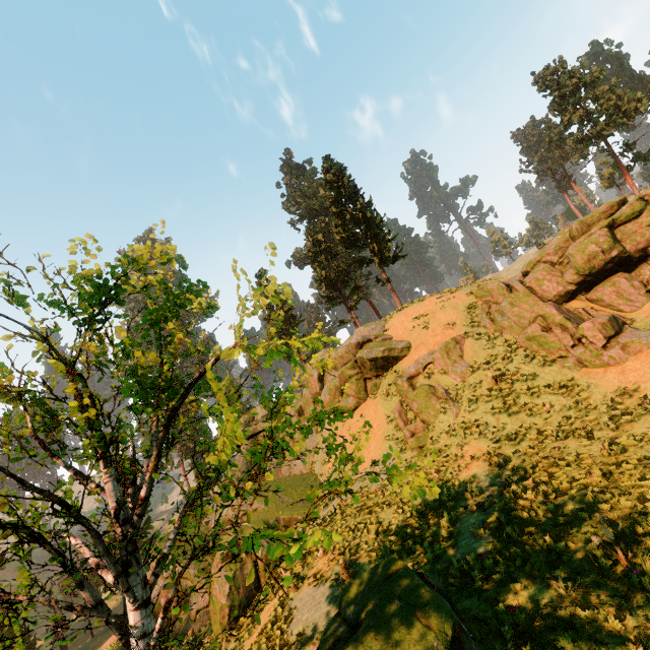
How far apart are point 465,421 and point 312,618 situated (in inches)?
365

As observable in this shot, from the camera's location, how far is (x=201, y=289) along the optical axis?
4469 mm

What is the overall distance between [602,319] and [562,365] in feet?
7.53

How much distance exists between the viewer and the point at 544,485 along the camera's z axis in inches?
376

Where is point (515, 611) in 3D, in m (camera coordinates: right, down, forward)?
(4.02, 6.05, 6.86)

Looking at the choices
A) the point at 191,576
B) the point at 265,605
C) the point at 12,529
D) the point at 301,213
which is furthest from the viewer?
the point at 301,213

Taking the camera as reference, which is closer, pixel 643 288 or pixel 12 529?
pixel 12 529

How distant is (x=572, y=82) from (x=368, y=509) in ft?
161

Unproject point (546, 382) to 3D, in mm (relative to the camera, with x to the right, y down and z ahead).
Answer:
(9170, 2371, 13430)

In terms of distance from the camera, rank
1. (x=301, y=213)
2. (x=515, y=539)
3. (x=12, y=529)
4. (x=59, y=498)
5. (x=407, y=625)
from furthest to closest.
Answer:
(x=301, y=213) → (x=515, y=539) → (x=407, y=625) → (x=12, y=529) → (x=59, y=498)

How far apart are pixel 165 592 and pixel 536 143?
3382 inches

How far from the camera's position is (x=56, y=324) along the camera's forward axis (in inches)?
151

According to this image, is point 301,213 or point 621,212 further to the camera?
point 301,213

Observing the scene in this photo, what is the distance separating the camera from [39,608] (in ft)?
177

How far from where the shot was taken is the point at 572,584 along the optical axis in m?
6.78

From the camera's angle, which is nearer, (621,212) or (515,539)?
(515,539)

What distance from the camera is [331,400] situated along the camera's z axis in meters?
22.5

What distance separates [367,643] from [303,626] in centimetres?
593

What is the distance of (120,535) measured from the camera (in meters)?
4.70

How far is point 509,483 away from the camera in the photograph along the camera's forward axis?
10570mm

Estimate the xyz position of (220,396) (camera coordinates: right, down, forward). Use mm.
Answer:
(-731, 503, 2283)

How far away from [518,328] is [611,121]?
34091 millimetres

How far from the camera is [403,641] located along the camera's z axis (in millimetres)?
5254
